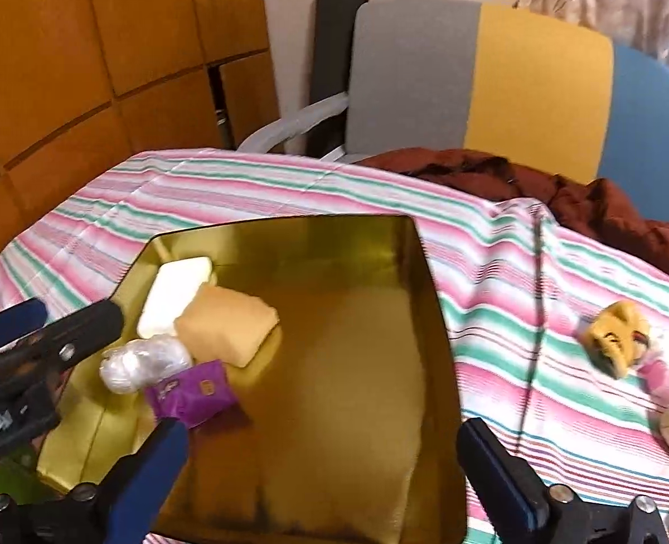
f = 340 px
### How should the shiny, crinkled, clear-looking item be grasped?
Gently, to avoid crushing it

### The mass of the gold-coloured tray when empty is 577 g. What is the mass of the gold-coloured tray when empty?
The mass of the empty gold-coloured tray is 577 g.

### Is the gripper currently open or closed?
The gripper is open

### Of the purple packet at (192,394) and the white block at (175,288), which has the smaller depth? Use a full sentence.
In this photo, of the purple packet at (192,394) and the white block at (175,288), the one closer to the camera is the purple packet.

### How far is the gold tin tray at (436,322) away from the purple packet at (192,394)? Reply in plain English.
Straight-line distance, the gold tin tray at (436,322) to the purple packet at (192,394): 0.175 m.

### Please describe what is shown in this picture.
A gold-coloured tray holding several small items rests on a striped cloth, with a multicoloured chair back and wooden panelling behind it.

